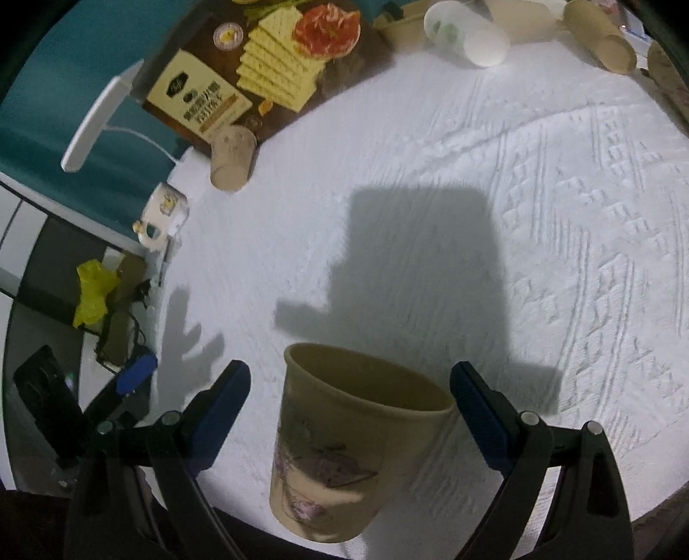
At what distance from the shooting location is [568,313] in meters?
0.096

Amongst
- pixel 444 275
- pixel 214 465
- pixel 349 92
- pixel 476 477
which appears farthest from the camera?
pixel 349 92

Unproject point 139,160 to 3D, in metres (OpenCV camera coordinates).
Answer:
(-0.489, -0.299, 0.417)

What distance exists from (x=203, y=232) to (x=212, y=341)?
207 mm

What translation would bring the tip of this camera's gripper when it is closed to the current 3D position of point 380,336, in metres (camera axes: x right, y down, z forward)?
(0.018, -0.009, 0.022)

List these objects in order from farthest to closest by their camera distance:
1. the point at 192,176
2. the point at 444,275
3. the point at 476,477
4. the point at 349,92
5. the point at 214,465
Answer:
1. the point at 192,176
2. the point at 349,92
3. the point at 214,465
4. the point at 444,275
5. the point at 476,477

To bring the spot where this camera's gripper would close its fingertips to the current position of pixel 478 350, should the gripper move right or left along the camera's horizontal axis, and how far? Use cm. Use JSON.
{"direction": "right", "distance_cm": 6.4}

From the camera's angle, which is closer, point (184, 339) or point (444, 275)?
point (444, 275)

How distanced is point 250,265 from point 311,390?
20.1 cm

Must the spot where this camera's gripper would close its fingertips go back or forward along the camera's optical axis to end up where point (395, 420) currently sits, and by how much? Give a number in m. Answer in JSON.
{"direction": "back", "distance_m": 0.056}

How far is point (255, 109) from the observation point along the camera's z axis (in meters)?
0.305

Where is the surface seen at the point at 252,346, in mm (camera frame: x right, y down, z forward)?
(-82, 49, 211)

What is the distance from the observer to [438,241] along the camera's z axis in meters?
0.150

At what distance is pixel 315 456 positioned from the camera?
0.077m

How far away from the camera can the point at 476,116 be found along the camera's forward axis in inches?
6.28

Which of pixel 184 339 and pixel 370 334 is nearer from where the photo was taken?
pixel 370 334

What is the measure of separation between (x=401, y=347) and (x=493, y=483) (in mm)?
93

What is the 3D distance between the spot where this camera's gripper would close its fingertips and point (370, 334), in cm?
3.1

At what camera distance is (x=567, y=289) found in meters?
0.099

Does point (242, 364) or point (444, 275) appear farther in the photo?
point (444, 275)

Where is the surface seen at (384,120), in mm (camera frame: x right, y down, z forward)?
(35, -164, 219)

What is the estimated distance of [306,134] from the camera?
0.293 m

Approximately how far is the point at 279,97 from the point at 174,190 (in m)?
0.345

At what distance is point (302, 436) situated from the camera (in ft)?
0.266

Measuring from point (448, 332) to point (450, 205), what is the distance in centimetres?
8.0

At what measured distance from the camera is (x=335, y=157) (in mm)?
238

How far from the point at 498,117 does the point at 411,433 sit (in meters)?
0.216
